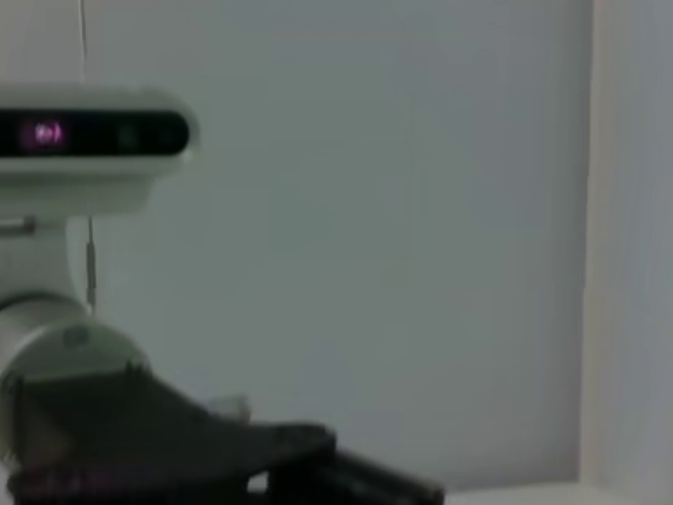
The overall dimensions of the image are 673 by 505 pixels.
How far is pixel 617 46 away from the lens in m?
0.776

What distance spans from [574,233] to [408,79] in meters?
0.178

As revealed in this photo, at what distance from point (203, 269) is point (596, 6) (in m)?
0.349

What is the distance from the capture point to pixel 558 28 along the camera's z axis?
2.597 ft

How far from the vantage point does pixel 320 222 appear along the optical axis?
76.0 cm

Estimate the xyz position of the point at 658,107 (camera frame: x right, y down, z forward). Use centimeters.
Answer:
(21.8, -9.8, 73.7)

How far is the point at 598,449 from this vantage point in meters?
0.820

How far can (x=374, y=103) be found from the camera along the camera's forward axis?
2.493ft

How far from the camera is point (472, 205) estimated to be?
0.792 metres

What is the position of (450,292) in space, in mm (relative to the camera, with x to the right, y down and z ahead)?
(85, 30, 796)

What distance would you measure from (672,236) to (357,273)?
216mm

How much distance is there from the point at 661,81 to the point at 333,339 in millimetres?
288

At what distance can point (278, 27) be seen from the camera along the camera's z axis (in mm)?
733

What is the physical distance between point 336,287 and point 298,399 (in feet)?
0.285

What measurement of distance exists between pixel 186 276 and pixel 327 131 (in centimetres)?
14.4

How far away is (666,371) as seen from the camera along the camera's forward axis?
2.427 ft

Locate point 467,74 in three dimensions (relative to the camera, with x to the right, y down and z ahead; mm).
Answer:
(95, -129, 777)

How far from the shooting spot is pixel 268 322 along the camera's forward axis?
29.88 inches
